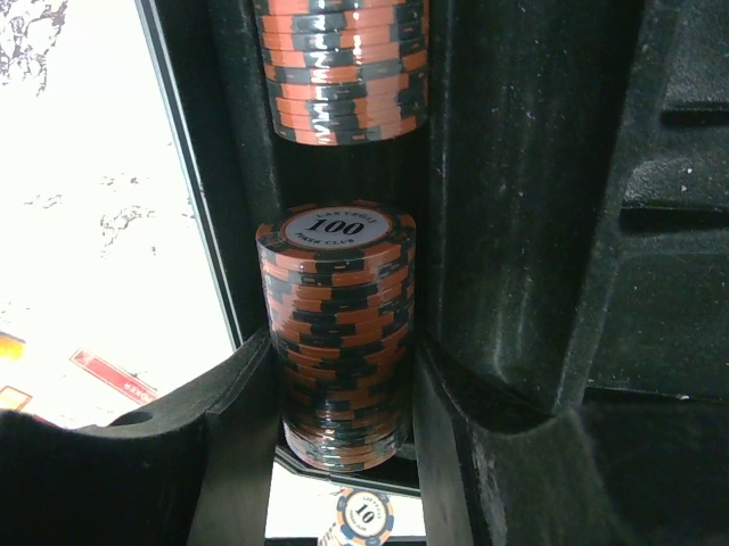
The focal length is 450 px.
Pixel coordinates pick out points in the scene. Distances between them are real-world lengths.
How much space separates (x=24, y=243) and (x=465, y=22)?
9.51 inches

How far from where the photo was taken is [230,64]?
0.343 ft

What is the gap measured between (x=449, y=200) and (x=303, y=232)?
1.68 inches

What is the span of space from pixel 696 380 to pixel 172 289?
0.753 feet

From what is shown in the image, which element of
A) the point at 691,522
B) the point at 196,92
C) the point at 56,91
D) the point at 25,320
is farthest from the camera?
the point at 25,320

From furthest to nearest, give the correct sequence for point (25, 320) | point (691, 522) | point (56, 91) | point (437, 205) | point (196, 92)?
point (25, 320) → point (56, 91) → point (437, 205) → point (196, 92) → point (691, 522)

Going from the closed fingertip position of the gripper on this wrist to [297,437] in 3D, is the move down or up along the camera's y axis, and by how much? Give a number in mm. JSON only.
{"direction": "down", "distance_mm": 26}

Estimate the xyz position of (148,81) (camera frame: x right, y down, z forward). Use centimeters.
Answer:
(-7.9, -7.0, 15.9)

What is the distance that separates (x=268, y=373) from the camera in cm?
11.5

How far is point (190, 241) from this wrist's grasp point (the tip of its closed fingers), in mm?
99

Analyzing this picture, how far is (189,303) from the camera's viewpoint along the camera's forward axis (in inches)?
9.05

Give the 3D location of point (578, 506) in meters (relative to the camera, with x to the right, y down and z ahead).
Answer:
(0.019, 0.021, 0.040)

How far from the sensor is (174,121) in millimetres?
102

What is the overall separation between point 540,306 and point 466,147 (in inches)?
2.44

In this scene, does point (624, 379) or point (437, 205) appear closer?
point (437, 205)

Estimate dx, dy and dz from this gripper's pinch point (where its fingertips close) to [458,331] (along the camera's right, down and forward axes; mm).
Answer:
(38, 0, 12)

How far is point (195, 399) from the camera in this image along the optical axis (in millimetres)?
85

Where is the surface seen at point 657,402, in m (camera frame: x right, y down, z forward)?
(0.106, 0.046, 0.162)

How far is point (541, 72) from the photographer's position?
0.114 m

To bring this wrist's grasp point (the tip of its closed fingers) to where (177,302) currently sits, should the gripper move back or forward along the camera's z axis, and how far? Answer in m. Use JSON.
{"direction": "forward", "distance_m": 0.082}

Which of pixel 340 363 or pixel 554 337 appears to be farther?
pixel 554 337

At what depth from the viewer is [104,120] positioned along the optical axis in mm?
173

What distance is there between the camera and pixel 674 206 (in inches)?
4.96

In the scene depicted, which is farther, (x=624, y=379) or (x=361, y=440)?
(x=624, y=379)

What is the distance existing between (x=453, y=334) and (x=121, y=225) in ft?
0.521

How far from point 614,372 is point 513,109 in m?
0.105

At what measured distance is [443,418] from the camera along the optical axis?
0.087m
